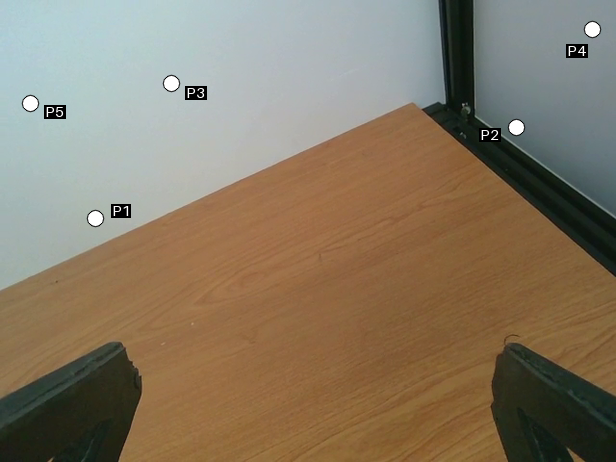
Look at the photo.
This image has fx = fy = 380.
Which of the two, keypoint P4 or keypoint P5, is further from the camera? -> keypoint P5
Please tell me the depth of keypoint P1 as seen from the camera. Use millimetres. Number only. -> 527
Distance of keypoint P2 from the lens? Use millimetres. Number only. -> 457
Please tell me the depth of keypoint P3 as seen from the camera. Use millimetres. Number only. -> 437
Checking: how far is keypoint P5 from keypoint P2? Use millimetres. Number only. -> 563
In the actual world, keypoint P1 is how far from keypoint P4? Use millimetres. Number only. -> 595
